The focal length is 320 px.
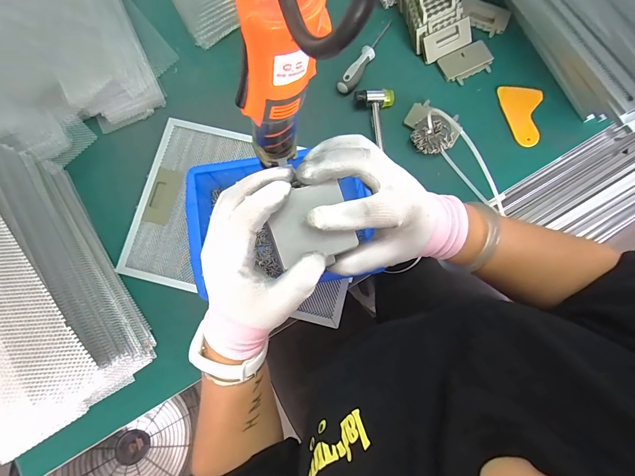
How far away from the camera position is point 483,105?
0.531 metres

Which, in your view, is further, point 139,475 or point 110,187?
point 139,475

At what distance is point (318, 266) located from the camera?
0.228 metres

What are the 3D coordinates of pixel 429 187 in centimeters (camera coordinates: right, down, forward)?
(18.0, -8.1, 52.2)

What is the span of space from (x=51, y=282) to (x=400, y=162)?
0.495 m

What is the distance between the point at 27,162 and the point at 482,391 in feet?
2.011

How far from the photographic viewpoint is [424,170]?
51.7 centimetres

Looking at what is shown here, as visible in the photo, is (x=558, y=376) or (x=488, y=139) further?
(x=488, y=139)

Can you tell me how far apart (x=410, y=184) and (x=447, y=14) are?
15.99 inches

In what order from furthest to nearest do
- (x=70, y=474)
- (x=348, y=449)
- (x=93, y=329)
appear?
(x=70, y=474)
(x=93, y=329)
(x=348, y=449)

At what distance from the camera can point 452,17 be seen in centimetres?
51.6

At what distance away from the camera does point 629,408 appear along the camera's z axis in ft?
0.609

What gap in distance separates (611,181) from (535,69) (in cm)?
43.8

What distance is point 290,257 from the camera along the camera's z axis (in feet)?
0.782

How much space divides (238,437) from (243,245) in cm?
20.8

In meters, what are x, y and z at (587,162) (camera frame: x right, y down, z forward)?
(0.637, -0.178, 0.764)

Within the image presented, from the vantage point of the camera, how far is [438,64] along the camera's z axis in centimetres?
53.6

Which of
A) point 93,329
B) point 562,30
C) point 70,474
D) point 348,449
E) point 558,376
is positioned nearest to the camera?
point 558,376

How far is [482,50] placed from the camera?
532 mm

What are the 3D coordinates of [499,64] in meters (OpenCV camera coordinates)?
(0.300, -0.286, 0.534)

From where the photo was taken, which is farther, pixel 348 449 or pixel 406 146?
pixel 406 146

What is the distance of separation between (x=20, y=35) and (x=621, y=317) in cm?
77.3

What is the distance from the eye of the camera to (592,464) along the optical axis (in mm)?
176
